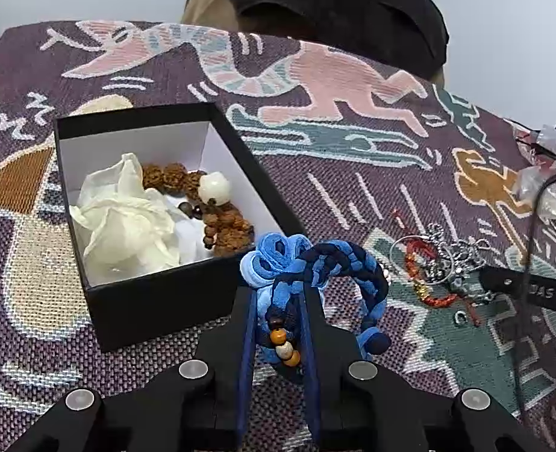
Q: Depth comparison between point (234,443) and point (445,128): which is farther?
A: point (445,128)
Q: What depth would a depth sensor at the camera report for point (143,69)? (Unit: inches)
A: 13.5
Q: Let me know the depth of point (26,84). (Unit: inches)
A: 10.6
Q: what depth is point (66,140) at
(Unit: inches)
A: 7.3
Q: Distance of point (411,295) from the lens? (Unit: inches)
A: 9.8
